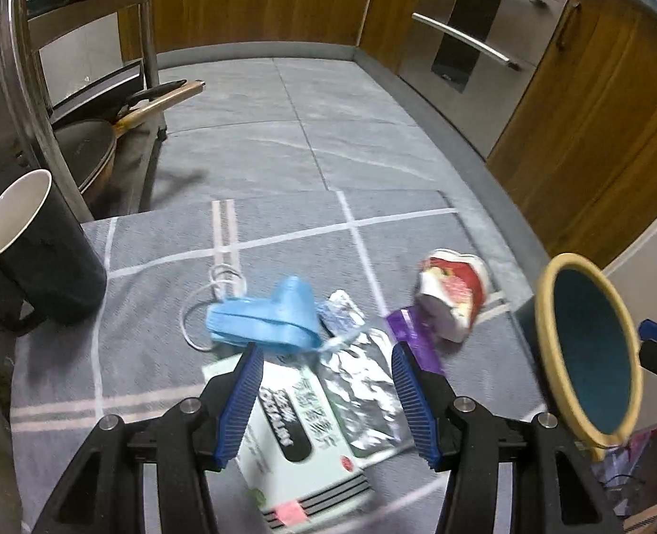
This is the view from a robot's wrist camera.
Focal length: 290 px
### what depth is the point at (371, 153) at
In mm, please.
Around 768 mm

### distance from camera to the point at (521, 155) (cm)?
Around 55.4 cm

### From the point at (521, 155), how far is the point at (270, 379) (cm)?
Around 71.6 cm

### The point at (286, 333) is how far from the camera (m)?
Around 0.174 m

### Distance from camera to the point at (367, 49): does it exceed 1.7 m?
No

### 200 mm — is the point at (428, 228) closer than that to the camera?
No

